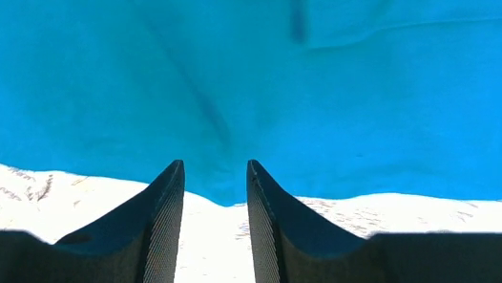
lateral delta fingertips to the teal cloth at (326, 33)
Right 4.2 centimetres
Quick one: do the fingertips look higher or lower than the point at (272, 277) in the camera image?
Higher
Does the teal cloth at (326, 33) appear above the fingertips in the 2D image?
Yes
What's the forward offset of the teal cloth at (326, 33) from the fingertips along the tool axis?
About 3.3 centimetres
